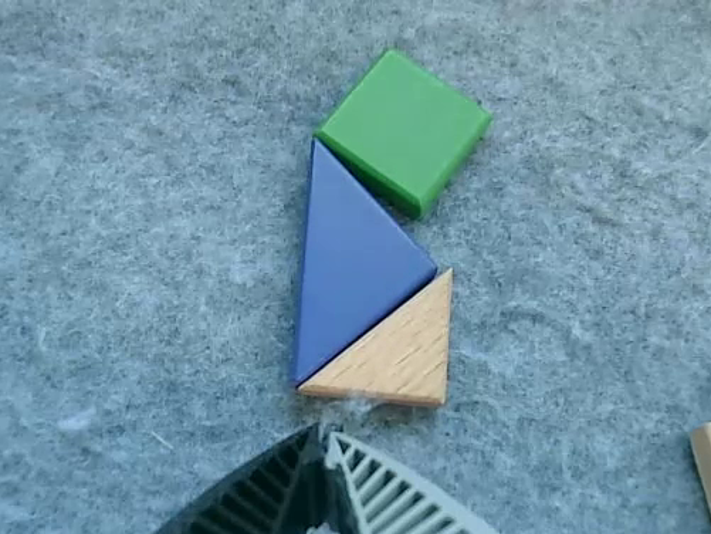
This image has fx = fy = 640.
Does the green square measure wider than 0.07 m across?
No

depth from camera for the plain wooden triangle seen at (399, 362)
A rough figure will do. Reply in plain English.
Its depth is about 0.15 m.

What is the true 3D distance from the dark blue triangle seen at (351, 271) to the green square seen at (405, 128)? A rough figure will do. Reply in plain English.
The distance is about 0.04 m.

